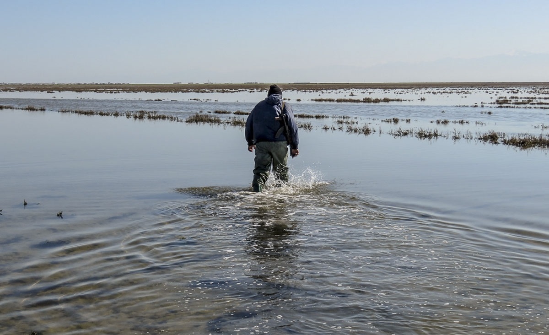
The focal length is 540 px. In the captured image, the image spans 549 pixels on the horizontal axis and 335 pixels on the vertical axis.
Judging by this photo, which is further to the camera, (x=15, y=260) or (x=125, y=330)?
(x=15, y=260)

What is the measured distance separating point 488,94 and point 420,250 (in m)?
79.5

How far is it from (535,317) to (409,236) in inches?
109

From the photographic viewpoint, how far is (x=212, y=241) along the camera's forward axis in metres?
7.24

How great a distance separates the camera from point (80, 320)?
186 inches

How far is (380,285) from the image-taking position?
5.53m

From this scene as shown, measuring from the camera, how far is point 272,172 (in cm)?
1066

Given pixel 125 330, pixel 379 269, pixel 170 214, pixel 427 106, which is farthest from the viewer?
pixel 427 106

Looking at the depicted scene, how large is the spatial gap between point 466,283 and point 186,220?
4395 mm

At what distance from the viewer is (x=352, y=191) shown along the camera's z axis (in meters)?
11.0

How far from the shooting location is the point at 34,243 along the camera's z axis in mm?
7102

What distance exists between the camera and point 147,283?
18.5 feet

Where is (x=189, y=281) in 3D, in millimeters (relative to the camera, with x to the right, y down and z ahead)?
(-893, 1195, 5676)

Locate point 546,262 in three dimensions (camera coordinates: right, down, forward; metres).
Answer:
(3.18, 1.12, 6.34)

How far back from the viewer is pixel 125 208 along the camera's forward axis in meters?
9.33

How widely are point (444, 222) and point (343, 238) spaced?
2045 millimetres

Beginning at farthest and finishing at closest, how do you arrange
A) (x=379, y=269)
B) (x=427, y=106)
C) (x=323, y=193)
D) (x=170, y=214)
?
1. (x=427, y=106)
2. (x=323, y=193)
3. (x=170, y=214)
4. (x=379, y=269)

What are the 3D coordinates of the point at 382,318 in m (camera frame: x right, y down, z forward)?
(0.94, 1.32, 4.73)

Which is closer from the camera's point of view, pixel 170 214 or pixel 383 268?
pixel 383 268

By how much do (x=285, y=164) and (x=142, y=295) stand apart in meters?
5.57

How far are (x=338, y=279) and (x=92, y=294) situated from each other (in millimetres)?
2482

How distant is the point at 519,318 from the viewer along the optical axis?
4785mm

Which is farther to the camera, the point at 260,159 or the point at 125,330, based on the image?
the point at 260,159
